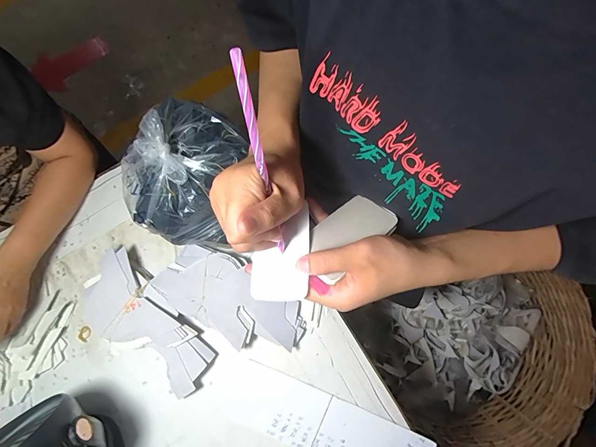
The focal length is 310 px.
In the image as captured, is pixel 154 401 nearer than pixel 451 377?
Yes

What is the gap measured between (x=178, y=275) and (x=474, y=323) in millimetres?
835

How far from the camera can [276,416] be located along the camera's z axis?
494mm

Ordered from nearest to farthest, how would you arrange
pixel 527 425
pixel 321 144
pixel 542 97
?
pixel 542 97 → pixel 321 144 → pixel 527 425

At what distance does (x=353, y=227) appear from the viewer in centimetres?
30.6

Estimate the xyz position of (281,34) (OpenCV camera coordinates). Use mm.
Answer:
(-19, -218, 361)

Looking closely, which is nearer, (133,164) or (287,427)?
(133,164)

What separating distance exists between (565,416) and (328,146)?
3.089ft

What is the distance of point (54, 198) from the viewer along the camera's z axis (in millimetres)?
506

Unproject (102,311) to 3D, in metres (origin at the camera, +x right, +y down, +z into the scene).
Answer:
(-0.303, 0.137, 0.485)

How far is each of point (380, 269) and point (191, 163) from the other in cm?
30.6

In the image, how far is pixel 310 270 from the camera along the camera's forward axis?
0.266 metres

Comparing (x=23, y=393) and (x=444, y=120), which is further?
(x=23, y=393)

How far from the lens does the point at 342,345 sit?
0.512 metres

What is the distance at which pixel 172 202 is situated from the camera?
0.428 metres

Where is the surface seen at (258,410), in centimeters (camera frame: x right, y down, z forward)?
(-6.3, 29.8, 49.8)

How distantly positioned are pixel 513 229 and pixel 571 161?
114 millimetres

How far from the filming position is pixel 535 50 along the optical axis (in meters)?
0.171

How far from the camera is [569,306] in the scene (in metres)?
0.849

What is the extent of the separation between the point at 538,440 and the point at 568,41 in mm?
961

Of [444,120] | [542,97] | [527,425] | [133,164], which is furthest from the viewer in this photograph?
[527,425]

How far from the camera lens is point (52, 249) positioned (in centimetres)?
54.6

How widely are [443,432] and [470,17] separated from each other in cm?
100.3
